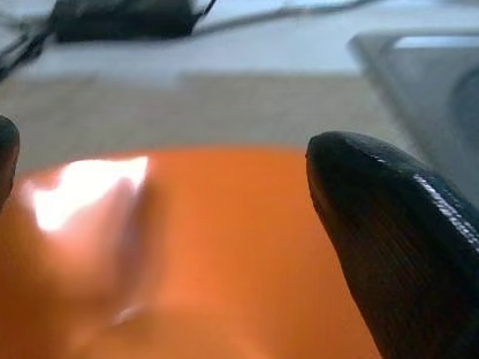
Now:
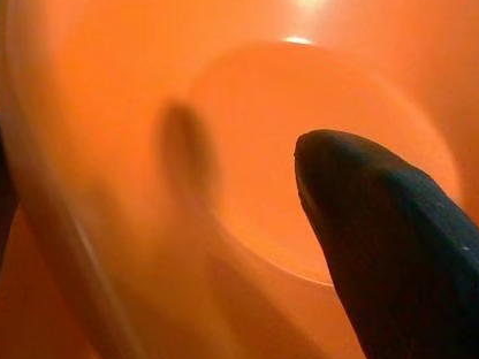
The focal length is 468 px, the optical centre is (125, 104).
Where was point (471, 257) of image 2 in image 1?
on the gripper
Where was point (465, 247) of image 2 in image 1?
on the gripper
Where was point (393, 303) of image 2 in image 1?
on the gripper
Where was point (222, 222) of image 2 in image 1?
out of view
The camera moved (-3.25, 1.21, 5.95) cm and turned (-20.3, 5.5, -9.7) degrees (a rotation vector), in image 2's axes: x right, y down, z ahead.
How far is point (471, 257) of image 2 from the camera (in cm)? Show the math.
In image 1: it moves with the camera, so can't triangulate
Depth ≈ 6.0 cm
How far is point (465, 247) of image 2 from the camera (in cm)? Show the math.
In image 1: it moves with the camera, so can't triangulate
Depth ≈ 6.2 cm
